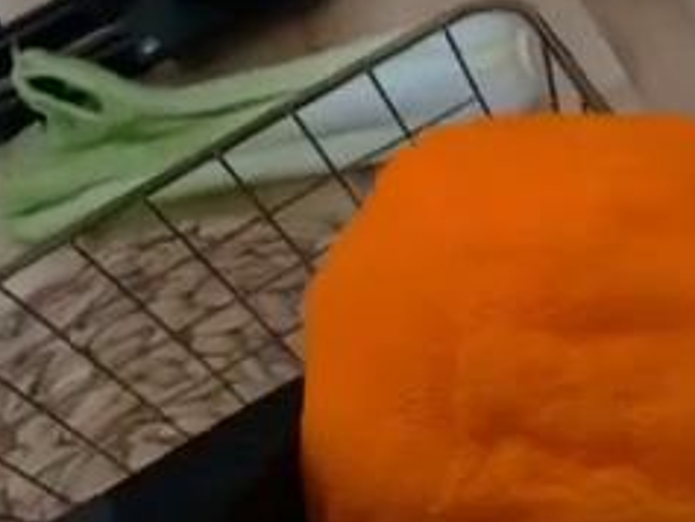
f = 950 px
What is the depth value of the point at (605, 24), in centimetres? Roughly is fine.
46 centimetres.
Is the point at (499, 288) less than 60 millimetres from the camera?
No.
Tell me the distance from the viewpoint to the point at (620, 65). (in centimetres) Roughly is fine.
45 centimetres.
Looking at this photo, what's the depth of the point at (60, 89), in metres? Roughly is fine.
0.56 metres.
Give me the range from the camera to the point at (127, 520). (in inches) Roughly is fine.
3 inches.
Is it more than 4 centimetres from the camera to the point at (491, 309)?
Yes.
